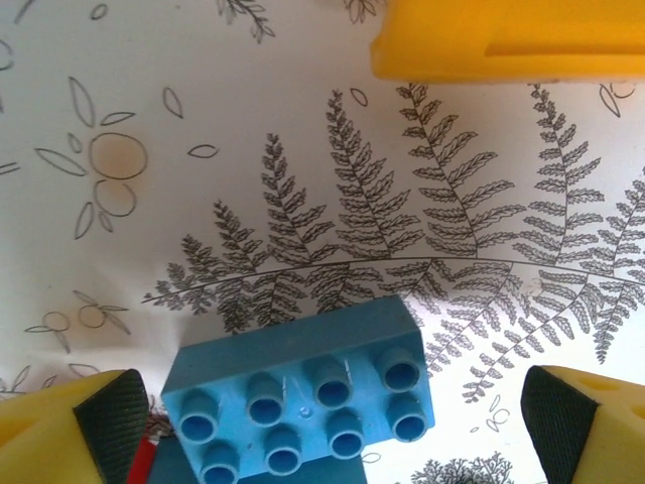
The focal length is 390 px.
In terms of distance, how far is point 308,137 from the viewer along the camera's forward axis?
0.095 metres

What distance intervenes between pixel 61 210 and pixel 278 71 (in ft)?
0.202

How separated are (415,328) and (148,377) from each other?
0.076 metres

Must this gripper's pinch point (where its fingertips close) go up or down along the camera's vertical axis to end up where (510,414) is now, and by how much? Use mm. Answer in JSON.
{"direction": "down", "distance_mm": 23}

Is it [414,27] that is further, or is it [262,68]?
[262,68]

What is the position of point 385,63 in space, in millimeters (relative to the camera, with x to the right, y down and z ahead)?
(10, -29, 63)

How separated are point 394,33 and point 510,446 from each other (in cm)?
13.9

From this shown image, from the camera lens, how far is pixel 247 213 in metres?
0.099

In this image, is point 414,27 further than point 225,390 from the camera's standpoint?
No

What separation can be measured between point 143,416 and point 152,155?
0.062 metres

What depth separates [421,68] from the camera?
62 millimetres

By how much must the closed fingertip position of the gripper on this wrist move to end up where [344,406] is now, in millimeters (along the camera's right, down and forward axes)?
(3, 7, 5)

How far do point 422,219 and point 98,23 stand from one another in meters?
0.087

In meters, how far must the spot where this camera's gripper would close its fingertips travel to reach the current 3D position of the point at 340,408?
0.009

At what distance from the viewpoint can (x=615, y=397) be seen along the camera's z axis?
0.072 m

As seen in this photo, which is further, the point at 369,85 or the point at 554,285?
the point at 554,285

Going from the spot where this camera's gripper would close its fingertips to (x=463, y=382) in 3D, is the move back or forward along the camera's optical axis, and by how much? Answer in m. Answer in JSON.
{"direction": "forward", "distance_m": 0.030}

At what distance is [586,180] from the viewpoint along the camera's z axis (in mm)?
106

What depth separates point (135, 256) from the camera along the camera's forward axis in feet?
0.325

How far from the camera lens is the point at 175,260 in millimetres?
101

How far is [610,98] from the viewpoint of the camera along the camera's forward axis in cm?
10.0

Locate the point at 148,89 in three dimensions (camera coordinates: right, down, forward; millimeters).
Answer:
(-40, -34, 87)

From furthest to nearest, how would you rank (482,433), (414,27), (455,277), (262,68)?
1. (482,433)
2. (455,277)
3. (262,68)
4. (414,27)

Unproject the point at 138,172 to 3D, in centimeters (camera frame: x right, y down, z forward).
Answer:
(-4.5, -1.7, 9.3)

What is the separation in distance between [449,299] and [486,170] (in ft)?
0.123

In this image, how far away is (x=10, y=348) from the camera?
0.103m

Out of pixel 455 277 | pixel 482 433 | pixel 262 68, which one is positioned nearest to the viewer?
pixel 262 68
